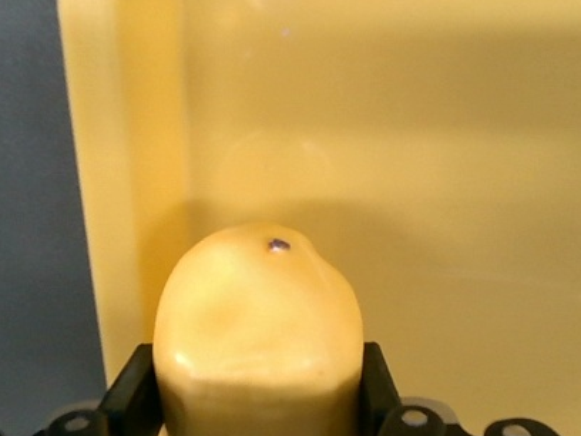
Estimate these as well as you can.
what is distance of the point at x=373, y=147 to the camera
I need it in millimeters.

It's roughly 175 mm from the lens.

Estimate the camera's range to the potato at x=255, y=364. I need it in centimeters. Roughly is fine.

About 13 cm from the camera.

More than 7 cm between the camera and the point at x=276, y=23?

yes

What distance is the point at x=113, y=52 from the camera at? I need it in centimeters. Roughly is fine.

Estimated at 14 cm.

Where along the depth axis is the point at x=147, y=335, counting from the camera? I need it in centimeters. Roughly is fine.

The camera is 18 cm from the point at x=147, y=335.

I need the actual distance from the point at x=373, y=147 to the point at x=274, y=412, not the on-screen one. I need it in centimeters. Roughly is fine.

9 cm or so.

